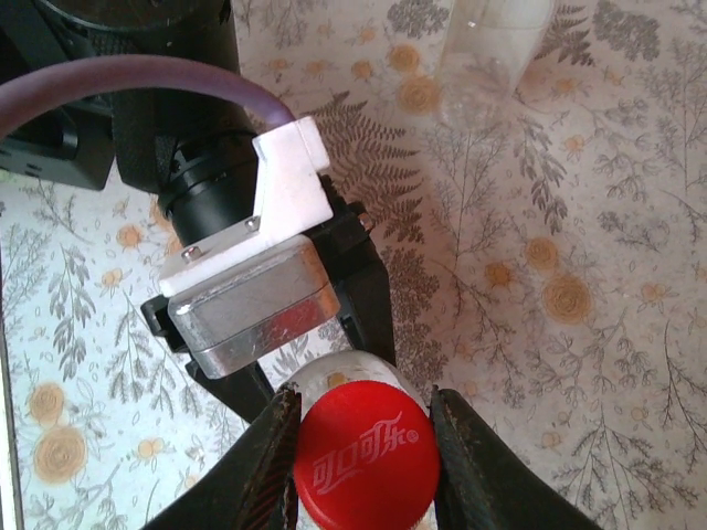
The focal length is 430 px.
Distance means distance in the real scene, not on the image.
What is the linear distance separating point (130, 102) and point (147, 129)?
12 mm

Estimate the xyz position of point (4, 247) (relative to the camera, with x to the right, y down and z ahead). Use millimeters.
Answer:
(-296, -18, 360)

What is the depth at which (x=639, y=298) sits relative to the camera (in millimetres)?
336

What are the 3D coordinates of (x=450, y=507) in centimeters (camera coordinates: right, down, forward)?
(1.8, 4.4, 7.9)

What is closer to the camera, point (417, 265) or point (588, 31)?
point (417, 265)

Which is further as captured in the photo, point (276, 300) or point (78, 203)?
point (78, 203)

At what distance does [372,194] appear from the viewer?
362 mm

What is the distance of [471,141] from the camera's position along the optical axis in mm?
371

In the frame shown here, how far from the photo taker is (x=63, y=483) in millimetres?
315

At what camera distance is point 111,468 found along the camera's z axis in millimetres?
316

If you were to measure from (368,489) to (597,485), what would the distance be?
306 millimetres

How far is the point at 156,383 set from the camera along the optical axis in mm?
330

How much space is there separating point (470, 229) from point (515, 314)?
77 millimetres

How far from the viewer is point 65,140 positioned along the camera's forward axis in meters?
0.183

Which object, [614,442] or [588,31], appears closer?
[614,442]

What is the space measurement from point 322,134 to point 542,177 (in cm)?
19.3

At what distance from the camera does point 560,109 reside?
0.376 metres

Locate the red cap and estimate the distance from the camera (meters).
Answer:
[366,466], 0.080 meters
